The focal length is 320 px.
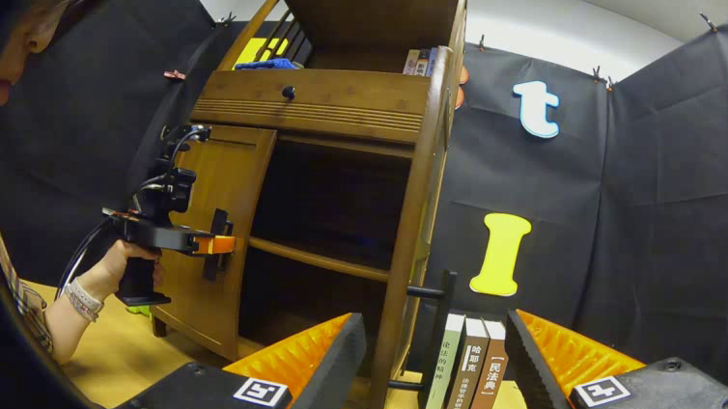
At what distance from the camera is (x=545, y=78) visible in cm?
102.8

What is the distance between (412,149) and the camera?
1.645ft

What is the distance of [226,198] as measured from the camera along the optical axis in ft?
1.839

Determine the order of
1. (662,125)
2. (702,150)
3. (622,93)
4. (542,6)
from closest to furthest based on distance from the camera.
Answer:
1. (702,150)
2. (662,125)
3. (622,93)
4. (542,6)

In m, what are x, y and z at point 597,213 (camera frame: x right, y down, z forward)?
(0.825, 0.059, 0.891)

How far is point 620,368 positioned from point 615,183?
1.131 m

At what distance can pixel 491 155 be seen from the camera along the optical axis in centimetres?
99.0

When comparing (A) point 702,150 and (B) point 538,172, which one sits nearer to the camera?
(A) point 702,150

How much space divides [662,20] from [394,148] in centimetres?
271.0

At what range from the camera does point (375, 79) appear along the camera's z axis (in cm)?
53.5

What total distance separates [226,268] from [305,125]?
332 millimetres

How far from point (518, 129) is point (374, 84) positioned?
0.714m

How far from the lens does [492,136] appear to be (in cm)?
100.1

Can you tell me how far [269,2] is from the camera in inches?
29.39

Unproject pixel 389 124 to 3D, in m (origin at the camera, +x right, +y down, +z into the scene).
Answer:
(0.040, -0.149, 0.501)

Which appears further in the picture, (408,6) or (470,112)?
(470,112)

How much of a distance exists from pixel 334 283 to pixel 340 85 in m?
0.611

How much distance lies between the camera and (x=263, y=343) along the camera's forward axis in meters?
0.673

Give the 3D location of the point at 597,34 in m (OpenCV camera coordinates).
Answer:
(1.493, -1.293, 1.337)

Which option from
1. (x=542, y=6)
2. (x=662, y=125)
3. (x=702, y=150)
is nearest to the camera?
(x=702, y=150)

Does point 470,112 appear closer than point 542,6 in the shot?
Yes

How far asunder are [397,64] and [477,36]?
642 mm

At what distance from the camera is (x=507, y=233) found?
0.944m
